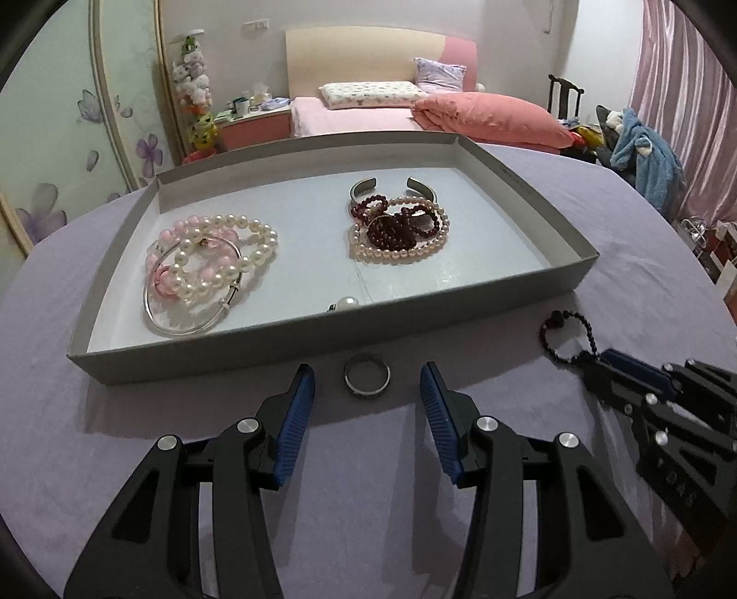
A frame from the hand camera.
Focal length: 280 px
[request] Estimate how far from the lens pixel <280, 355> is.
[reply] 12.1 cm.
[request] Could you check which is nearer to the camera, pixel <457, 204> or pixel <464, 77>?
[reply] Pixel <457, 204>.
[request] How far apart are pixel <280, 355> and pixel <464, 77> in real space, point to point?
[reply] 244.9 cm.
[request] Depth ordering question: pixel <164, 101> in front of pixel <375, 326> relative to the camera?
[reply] No.
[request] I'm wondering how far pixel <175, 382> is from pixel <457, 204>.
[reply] 23.5 cm.
